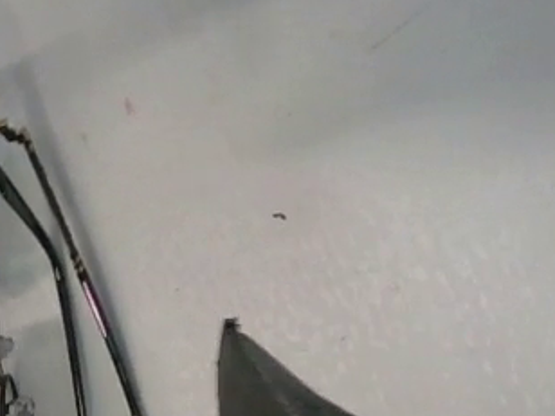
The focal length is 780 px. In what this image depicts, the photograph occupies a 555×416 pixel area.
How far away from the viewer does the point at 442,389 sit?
19.8 centimetres

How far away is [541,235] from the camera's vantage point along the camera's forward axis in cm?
17.8

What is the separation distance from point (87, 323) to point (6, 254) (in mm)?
32

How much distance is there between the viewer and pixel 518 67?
16.8 centimetres

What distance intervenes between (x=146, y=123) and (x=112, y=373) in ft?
0.262

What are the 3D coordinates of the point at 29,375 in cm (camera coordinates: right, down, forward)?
(-7.9, 5.4, 23.7)

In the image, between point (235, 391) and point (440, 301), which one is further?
point (440, 301)

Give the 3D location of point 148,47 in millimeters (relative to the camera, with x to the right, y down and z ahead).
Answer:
(-31, -38, 187)

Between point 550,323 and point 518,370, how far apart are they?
0.014 meters

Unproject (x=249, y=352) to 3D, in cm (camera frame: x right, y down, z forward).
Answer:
(-0.5, 2.4, 12.8)

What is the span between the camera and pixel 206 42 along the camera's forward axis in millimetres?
182

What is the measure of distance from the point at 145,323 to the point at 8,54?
0.083m

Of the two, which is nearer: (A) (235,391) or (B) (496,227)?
(A) (235,391)

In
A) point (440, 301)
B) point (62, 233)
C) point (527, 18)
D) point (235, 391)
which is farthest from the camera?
point (62, 233)

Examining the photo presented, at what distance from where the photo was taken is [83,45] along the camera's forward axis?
0.626 feet

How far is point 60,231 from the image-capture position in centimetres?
21.3

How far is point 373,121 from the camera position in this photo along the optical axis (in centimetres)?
17.9

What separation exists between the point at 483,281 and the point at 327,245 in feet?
0.115

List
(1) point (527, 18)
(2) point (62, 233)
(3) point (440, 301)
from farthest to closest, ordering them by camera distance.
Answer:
1. (2) point (62, 233)
2. (3) point (440, 301)
3. (1) point (527, 18)

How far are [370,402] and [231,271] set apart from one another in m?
0.049

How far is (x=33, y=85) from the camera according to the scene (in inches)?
7.82

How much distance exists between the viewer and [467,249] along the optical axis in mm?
183
